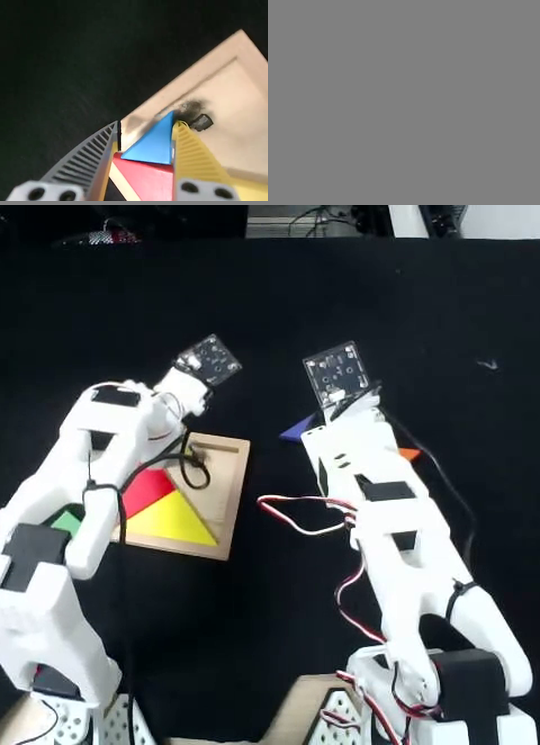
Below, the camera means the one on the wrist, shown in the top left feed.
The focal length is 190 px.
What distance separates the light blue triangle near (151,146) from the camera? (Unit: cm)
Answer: 11.4cm
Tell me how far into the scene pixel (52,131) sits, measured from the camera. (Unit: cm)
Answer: 14.1cm
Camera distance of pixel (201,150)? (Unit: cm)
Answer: 9.6cm
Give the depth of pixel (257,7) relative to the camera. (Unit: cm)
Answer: 9.7cm
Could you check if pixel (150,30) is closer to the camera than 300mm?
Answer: Yes
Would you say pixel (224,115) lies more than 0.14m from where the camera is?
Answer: No
